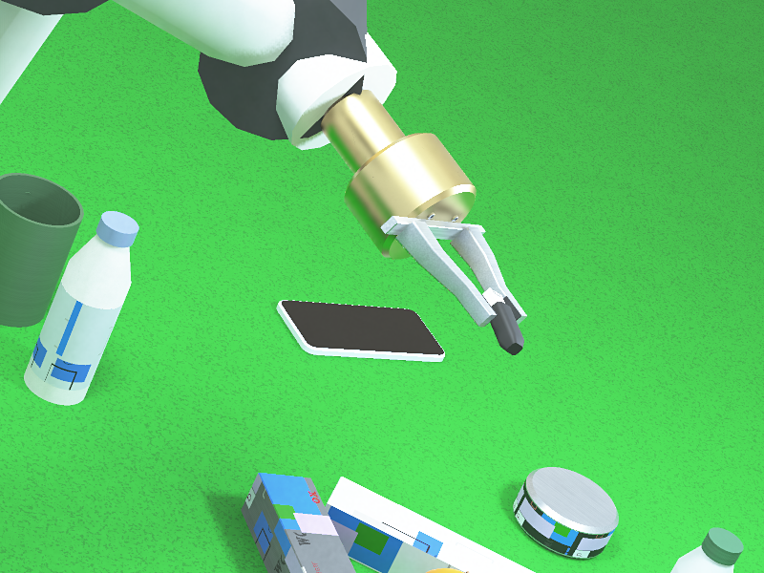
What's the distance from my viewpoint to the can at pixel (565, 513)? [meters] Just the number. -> 2.0
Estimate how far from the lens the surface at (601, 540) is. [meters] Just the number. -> 2.0
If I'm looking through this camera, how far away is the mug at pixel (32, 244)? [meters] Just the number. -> 1.9
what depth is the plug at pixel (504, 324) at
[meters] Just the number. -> 1.5
